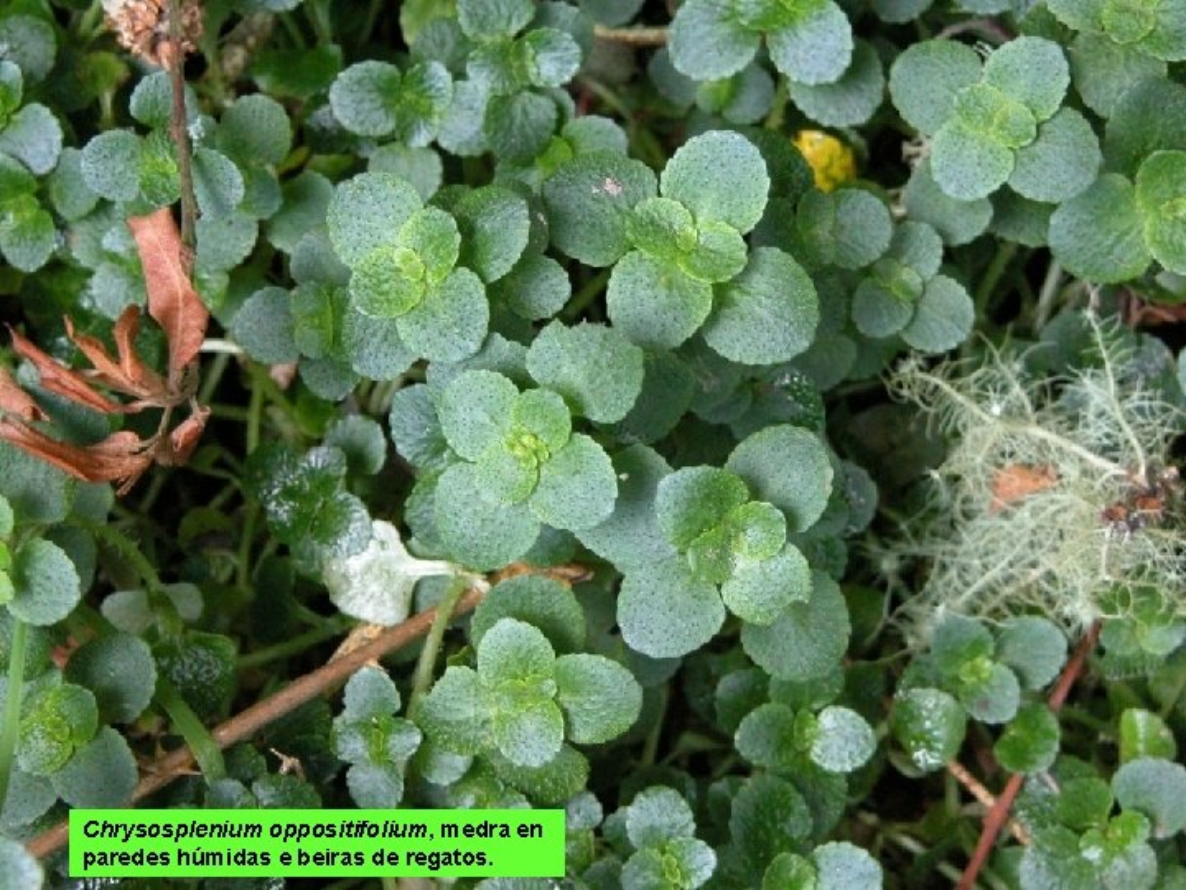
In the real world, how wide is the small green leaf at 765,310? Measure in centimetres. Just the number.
1.5
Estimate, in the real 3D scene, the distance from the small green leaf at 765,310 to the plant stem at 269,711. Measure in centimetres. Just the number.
8.5
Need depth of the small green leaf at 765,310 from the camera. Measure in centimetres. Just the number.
27.9
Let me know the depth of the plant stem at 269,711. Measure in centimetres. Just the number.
29.6
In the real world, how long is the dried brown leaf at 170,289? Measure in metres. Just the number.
0.024
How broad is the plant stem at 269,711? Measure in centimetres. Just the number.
0.3
